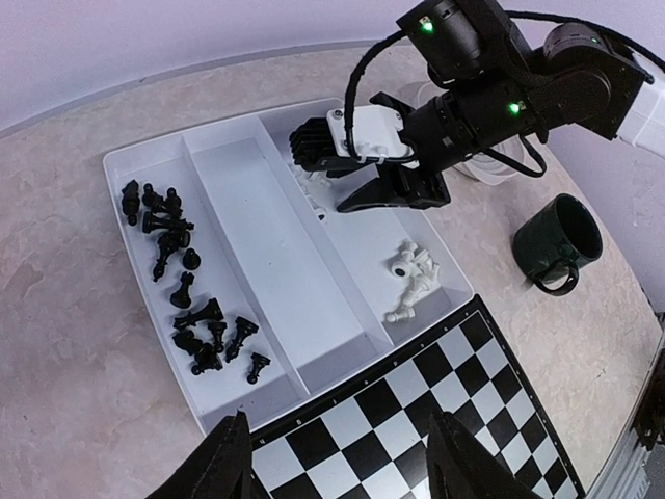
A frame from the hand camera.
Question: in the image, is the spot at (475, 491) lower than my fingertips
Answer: yes

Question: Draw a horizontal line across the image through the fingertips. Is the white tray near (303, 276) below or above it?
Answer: above

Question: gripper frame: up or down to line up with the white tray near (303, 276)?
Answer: down

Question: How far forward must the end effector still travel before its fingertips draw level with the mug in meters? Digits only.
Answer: 0.256

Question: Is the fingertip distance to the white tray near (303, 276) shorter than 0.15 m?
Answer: no

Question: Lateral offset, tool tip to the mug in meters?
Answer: 0.248 to the right

